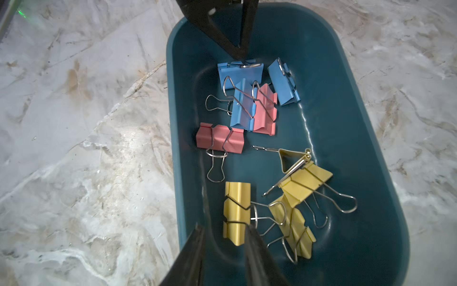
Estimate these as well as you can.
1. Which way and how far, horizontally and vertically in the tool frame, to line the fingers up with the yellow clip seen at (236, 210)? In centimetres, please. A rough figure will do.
It's 1 cm right and 4 cm down in the gripper's frame.
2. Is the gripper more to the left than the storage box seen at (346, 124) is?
Yep.
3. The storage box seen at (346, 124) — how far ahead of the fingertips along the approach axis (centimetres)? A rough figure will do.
8 cm along the approach axis.
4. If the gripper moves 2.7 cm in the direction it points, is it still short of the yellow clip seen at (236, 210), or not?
Yep.
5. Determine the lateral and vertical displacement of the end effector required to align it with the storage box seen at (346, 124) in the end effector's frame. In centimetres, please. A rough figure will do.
Shift 11 cm right and 3 cm up.
